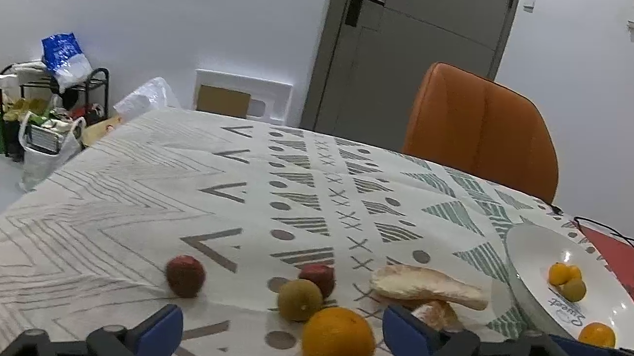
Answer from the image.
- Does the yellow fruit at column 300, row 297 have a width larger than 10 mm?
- Yes.
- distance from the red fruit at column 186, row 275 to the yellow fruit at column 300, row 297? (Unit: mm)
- Around 70 mm.
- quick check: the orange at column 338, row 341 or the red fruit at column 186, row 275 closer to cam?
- The orange.
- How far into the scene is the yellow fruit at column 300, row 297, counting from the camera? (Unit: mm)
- Around 216 mm.
